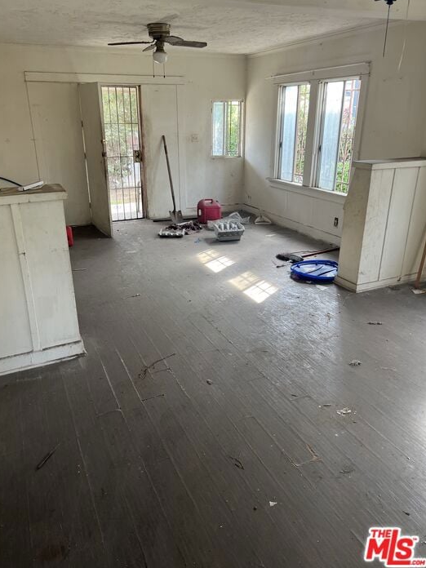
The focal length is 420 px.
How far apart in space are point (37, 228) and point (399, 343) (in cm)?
279

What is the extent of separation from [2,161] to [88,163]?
47.0 inches

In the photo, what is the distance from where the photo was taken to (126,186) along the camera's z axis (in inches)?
279

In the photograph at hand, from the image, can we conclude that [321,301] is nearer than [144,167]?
Yes

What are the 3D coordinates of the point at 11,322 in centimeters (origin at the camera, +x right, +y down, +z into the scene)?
(-135, 26, 281)

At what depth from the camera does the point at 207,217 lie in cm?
679

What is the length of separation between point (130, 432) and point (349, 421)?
1.25m

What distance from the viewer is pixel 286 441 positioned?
2.29 metres

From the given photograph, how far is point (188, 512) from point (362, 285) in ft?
10.0

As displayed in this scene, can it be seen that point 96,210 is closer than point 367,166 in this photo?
No

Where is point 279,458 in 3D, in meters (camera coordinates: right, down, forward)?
(0.34, 0.90, 2.18)

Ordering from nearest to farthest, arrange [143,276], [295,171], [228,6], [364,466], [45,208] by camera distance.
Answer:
[364,466]
[45,208]
[228,6]
[143,276]
[295,171]

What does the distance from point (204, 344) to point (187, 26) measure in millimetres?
3562

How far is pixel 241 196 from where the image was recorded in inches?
309

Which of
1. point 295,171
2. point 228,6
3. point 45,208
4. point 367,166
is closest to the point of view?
point 45,208

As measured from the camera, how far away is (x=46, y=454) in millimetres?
2221

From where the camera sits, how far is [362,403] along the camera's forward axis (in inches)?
103

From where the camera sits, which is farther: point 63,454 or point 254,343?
point 254,343

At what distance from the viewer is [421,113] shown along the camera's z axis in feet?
13.9

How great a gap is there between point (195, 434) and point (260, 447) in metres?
0.37

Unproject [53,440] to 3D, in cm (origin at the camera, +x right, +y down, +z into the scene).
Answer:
(-87, 86, 231)

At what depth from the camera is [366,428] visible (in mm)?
2392

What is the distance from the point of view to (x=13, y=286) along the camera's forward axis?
9.00 feet
